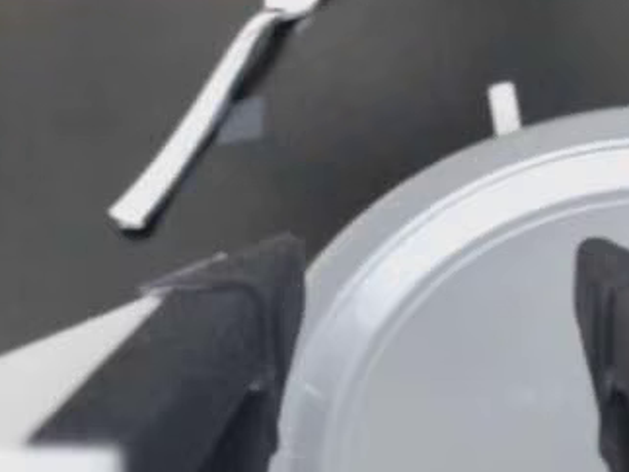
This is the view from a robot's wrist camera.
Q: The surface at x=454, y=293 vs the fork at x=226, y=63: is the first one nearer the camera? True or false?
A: true
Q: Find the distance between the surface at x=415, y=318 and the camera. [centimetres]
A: 42.8 centimetres
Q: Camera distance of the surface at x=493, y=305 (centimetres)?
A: 42.3 centimetres
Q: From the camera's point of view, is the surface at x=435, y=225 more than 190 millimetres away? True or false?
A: true
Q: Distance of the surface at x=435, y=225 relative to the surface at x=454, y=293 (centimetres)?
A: 2.8 centimetres
